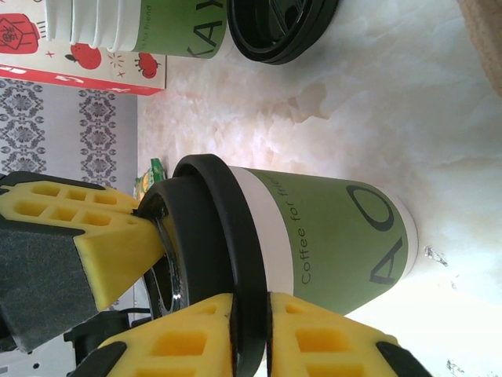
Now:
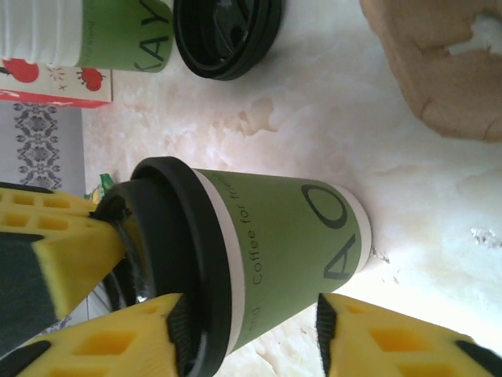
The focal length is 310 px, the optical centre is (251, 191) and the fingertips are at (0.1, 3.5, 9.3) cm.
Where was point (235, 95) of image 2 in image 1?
[286, 80]
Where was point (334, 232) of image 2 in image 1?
[381, 235]
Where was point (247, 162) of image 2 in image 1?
[294, 150]
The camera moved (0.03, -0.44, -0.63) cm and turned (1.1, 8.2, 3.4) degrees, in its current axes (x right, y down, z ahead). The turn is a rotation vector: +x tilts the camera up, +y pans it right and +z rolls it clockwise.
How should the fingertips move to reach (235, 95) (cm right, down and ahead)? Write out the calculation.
Match in image 1: (286, 80)
Lens distortion: small
Without the rotation = (286, 80) rotated by (-1.1, -8.2, -3.4) degrees = (235, 87)
Parallax in y = 87 - 95 = -8 px, too small to triangulate
Depth by eye ≈ 25.1 cm
Right of the camera = (x - centre x) × depth / focal length = (235 - 251) × 25.1 / 310 = -1.3 cm
Down from the camera = (y - centre y) × depth / focal length = (95 - 191) × 25.1 / 310 = -7.8 cm
Offset = (right, down, depth) - fingertips = (-1.3, -7.8, 25.1) - (0.1, 3.5, 9.3) = (-1.4, -11.3, 15.8) cm
If I closed now, would that point be between the fingertips? no
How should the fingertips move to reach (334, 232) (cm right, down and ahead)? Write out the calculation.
Match in image 1: (381, 235)
Lens distortion: small
Without the rotation = (381, 235) rotated by (-1.1, -8.2, -3.4) degrees = (334, 233)
Parallax in y = 233 - 232 = 1 px, too small to triangulate
Depth by eye ≈ 14.3 cm
Right of the camera = (x - centre x) × depth / focal length = (334 - 251) × 14.3 / 310 = 3.8 cm
Down from the camera = (y - centre y) × depth / focal length = (232 - 191) × 14.3 / 310 = 1.9 cm
Offset = (right, down, depth) - fingertips = (3.8, 1.9, 14.3) - (0.1, 3.5, 9.3) = (3.7, -1.6, 5.0) cm
If I closed now, would that point be between the fingertips? no
